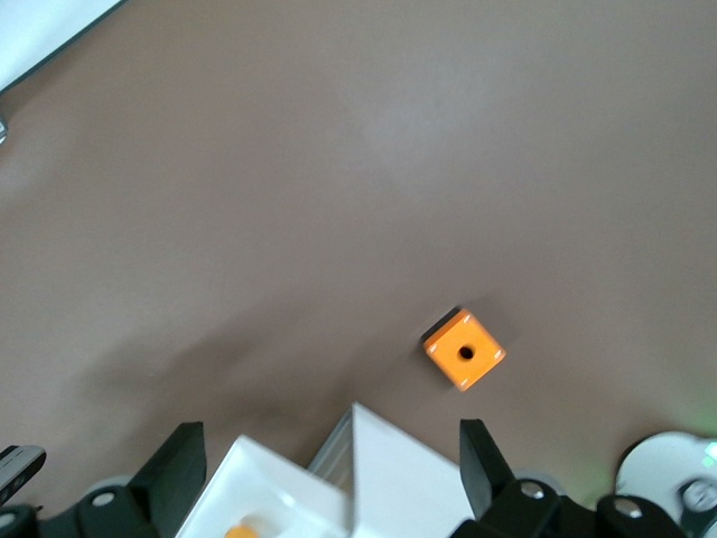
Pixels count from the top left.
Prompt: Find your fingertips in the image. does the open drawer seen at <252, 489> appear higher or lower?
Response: lower

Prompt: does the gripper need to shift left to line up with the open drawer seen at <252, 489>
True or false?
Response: true

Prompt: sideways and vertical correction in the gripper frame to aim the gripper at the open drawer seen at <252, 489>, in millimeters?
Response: left: 94 millimeters, down: 185 millimeters

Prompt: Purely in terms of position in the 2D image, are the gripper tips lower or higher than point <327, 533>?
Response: higher

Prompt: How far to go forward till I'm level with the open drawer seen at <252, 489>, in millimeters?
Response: about 242 millimeters

